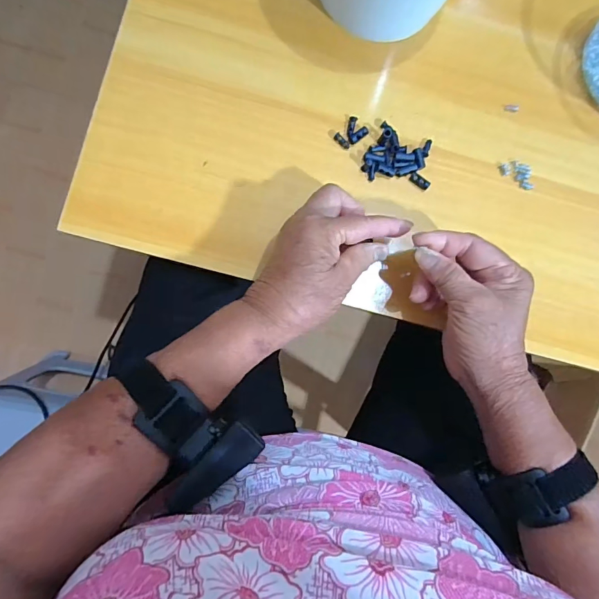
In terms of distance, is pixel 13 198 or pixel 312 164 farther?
pixel 13 198

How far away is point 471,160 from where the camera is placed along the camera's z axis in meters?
0.38

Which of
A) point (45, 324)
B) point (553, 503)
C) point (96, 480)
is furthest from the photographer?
point (45, 324)

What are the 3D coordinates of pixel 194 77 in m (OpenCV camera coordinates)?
(-0.094, -0.197, 0.363)

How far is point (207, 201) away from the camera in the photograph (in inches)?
14.22

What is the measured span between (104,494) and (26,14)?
1.19 metres

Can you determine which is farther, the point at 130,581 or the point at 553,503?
the point at 553,503

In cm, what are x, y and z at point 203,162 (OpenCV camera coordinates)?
(-8.5, -12.2, 36.3)

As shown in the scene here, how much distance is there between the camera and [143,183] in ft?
1.18

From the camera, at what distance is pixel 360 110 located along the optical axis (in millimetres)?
377

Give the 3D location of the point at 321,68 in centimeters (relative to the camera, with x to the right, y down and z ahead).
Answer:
(2.1, -21.4, 37.8)

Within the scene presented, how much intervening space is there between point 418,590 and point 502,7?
1.579ft

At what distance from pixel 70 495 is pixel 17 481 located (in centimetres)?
2.7

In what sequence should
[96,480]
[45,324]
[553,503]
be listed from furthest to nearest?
[45,324]
[553,503]
[96,480]

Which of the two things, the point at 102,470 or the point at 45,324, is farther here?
the point at 45,324

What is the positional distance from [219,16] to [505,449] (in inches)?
17.04

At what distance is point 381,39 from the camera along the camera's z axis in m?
0.38

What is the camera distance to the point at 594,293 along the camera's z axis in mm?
397

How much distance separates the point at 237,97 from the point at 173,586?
359 millimetres

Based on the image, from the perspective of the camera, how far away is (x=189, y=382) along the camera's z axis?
0.851ft

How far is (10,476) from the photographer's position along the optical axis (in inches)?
8.48

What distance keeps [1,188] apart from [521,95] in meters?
0.94

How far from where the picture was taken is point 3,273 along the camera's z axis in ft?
2.66
